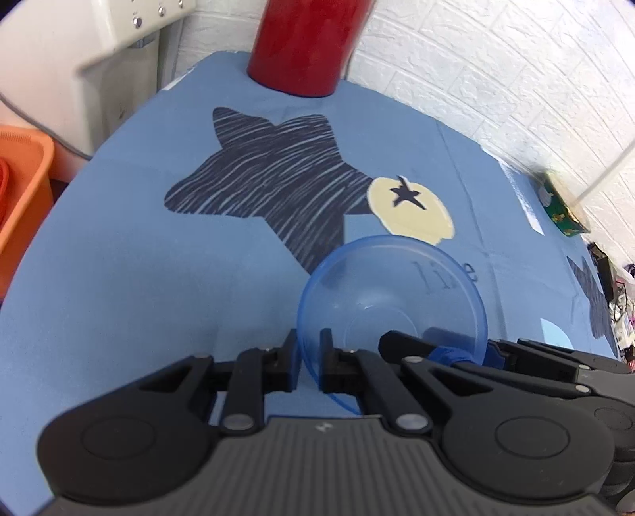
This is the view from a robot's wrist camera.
I'd like to know how much farther the surface at (463, 192) is than the surface at (118, 412) from where the camera is.
31.0 centimetres.
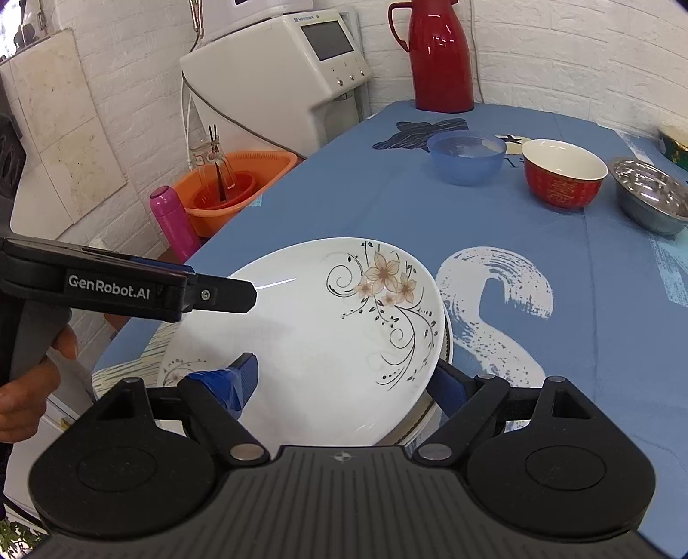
I'd like to know how much farther the surface at (314, 306) is than the surface at (121, 306) from where the camera is.
7.6 centimetres.
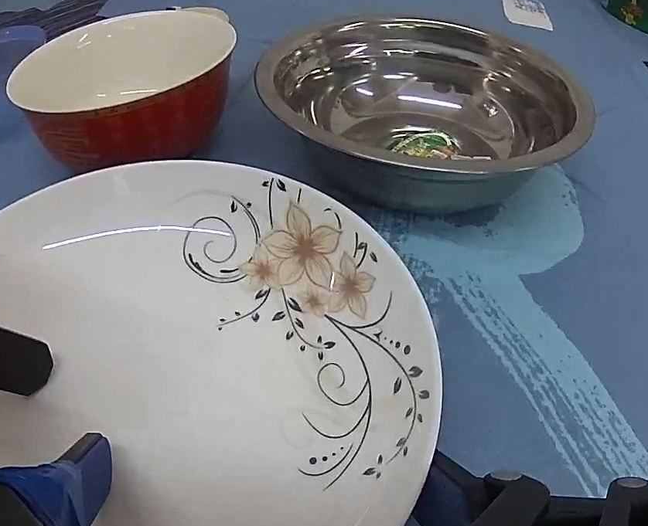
I'd like to know how much farther the surface at (370, 71) is than the surface at (361, 338) from where the camera is.
12.5 centimetres.
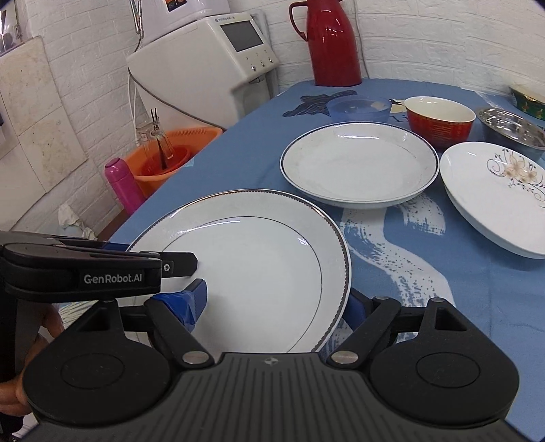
I'd like to know how much farther the surface at (126, 119) is than the surface at (478, 206) from where the camera is.
62.3 centimetres.
